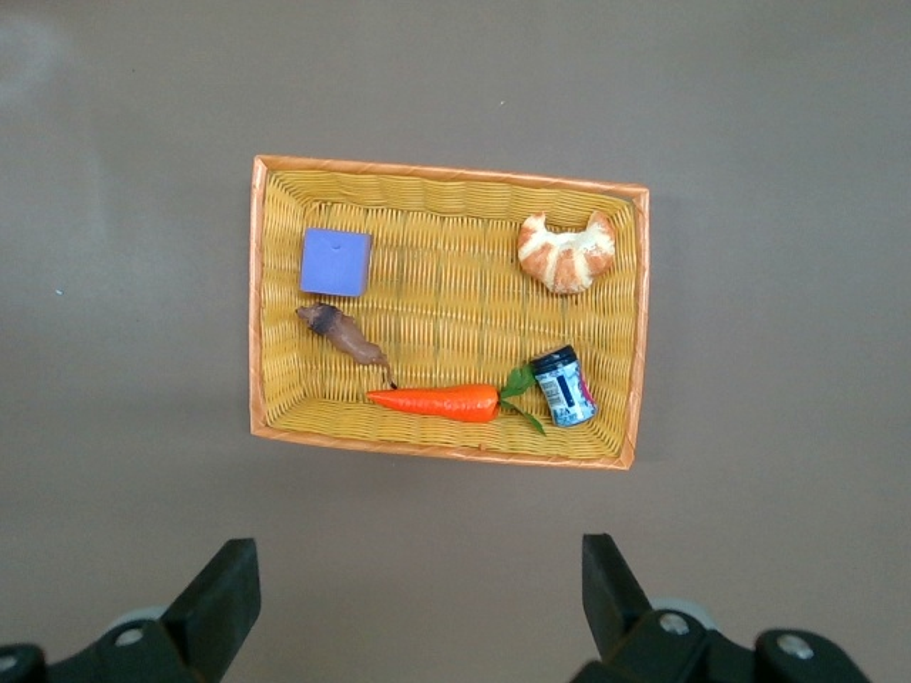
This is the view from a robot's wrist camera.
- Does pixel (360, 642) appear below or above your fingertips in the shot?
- below
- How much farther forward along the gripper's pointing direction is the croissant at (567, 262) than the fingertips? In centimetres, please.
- roughly 40.1 centimetres
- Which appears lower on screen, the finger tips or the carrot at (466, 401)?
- the finger tips
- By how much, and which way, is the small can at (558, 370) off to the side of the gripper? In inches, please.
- right 4.6 inches
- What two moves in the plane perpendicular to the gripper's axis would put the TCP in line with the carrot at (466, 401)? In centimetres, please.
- right 2.3 centimetres, down 5.1 centimetres
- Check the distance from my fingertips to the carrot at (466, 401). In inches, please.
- roughly 16.7 inches
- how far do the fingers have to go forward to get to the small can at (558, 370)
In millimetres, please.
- roughly 402 millimetres
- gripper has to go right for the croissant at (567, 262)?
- yes
